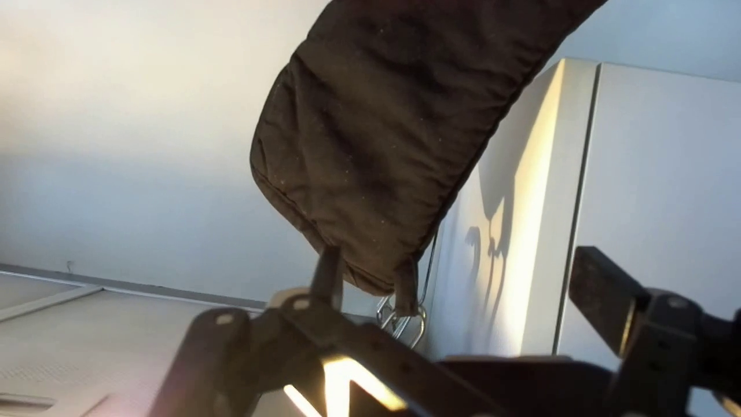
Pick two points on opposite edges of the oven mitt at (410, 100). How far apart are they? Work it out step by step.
Actual size ≈ 13.1 cm
Endpoints: (306, 38), (485, 146)
Size in pixels = √((485 - 306)² + (146 - 38)²) = 209 px
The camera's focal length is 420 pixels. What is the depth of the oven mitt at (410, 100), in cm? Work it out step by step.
Distance = focal length · actual size / size in pixels = 420 · 13.1 / 209 = 26.3 cm
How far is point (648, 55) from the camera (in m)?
0.502
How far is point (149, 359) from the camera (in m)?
0.348
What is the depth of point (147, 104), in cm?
56.2
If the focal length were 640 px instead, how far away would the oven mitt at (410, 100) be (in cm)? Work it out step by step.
Distance = focal length · actual size / size in pixels = 640 · 13.1 / 209 = 40.1 cm
